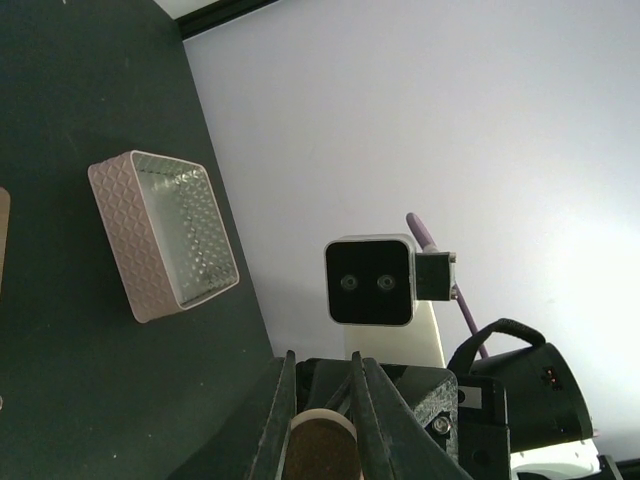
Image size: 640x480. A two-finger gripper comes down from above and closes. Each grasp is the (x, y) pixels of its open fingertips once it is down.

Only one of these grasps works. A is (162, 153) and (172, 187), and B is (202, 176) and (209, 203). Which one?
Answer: A

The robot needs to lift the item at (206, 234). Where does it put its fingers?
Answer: [[146, 150], [154, 184]]

